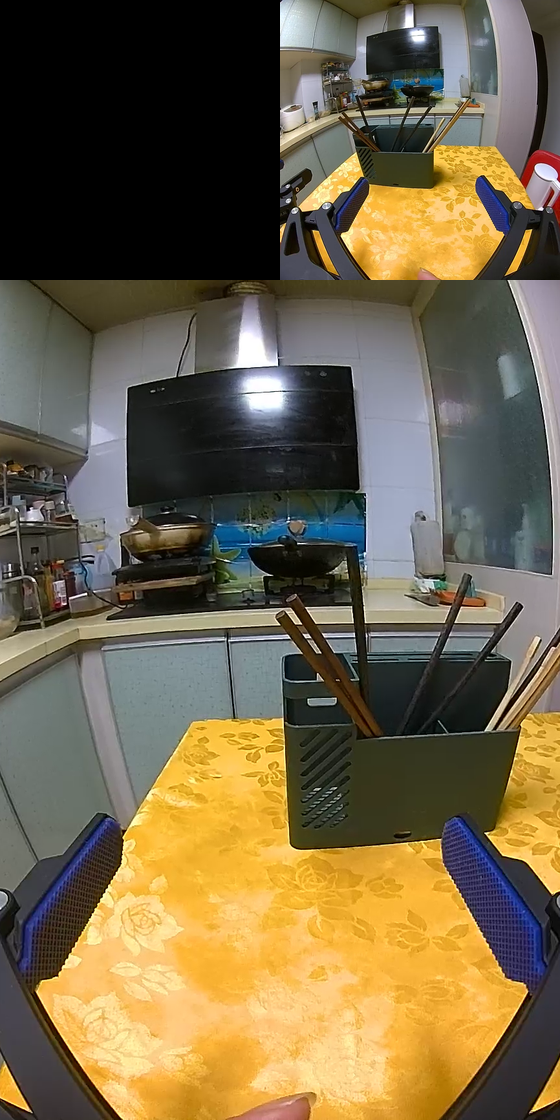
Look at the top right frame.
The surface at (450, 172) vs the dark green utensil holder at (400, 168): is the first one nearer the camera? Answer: No.
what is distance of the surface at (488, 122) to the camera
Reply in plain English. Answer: Depth: 846 mm.
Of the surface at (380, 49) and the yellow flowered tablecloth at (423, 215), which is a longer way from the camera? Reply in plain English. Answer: the surface at (380, 49)
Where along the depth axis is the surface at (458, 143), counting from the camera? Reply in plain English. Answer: It's about 1067 mm away.
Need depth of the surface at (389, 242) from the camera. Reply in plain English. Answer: I'd say 199 mm.
